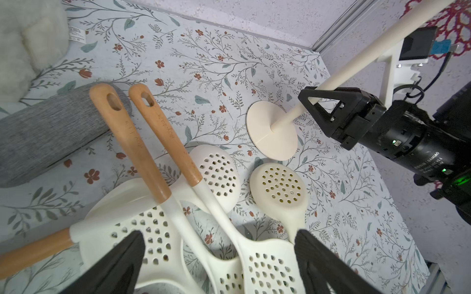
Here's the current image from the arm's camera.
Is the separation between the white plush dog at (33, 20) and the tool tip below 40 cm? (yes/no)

Yes

